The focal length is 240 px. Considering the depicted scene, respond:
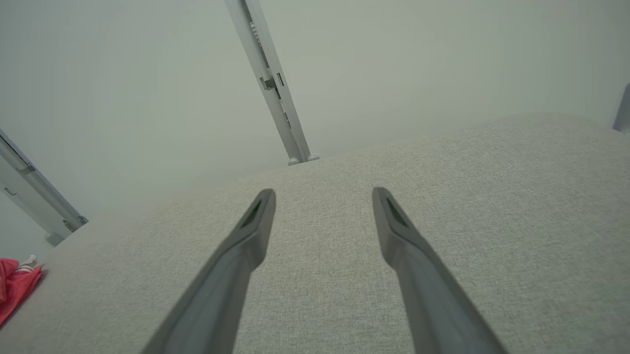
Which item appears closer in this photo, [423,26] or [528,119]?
[528,119]

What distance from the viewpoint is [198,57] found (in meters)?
0.663

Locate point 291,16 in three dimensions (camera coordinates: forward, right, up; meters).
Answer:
(0.584, -0.057, 0.390)

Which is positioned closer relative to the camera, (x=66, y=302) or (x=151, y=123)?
(x=66, y=302)

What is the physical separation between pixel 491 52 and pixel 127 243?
2.875ft

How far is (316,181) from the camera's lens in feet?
1.255

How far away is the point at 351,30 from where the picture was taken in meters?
0.588

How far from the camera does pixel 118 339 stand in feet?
0.788

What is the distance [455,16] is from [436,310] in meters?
0.706

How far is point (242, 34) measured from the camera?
2.046 ft

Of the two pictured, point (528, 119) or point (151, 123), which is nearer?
point (528, 119)

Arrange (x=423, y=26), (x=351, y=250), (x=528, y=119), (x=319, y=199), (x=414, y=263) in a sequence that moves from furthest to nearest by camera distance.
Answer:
1. (x=423, y=26)
2. (x=528, y=119)
3. (x=319, y=199)
4. (x=351, y=250)
5. (x=414, y=263)

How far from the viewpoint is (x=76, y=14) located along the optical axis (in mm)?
621

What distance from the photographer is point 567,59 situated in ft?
1.898

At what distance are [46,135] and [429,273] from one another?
127.0 cm

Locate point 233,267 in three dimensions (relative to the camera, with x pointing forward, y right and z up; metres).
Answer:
(0.071, -0.024, -0.027)

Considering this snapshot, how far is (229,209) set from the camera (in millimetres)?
385

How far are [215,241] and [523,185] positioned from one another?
37.2cm

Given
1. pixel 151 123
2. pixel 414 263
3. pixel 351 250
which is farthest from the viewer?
pixel 151 123

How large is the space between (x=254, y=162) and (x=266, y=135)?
0.377ft

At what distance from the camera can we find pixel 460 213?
0.249m

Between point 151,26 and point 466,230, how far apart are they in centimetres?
83.8

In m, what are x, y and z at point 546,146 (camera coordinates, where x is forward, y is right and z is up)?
(0.303, 0.298, 0.038)
